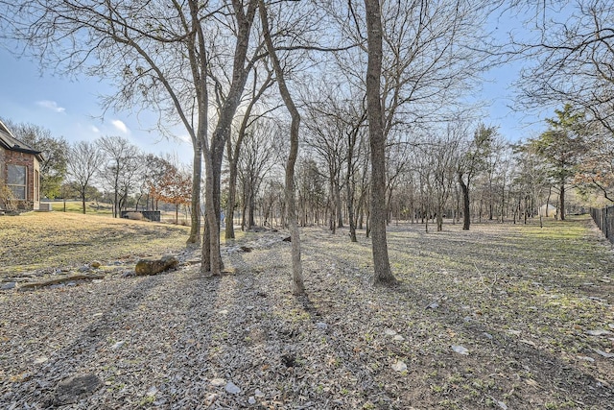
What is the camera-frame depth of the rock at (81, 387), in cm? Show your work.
Opposite edges: (54, 401), (101, 381)
Real span across the view: about 39.4 cm
Apparent span = sqrt((101 - 54)^2 + (401 - 381)^2) = 51 px
Focal length: about 270 px
Depth = focal length * real span / apparent span = 270 * 39.4 / 51 = 208.6 cm
